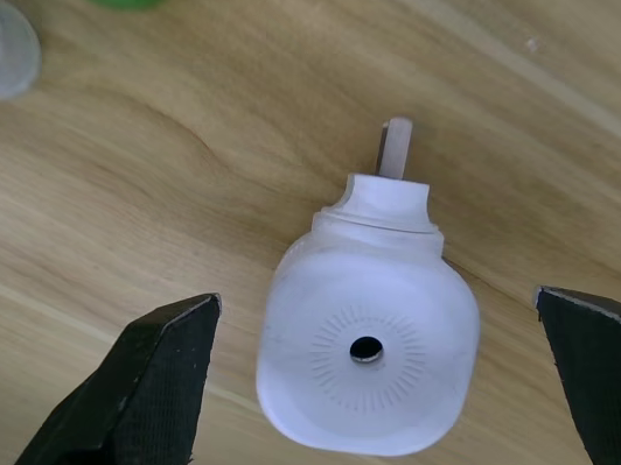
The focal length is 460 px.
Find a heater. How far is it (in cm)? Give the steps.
Location: (367, 349)
Edge pixels: (352, 452), (404, 119)
Apparent size = sqrt((404 - 352)^2 + (452 - 119)^2) = 337 px
Physical size ≈ 8.8 cm
Depth = focal length * physical size / apparent size = 460 * 8.8 / 337 = 12.0 cm
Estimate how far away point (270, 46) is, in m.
0.129
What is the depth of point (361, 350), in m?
0.112
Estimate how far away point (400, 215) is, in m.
0.111
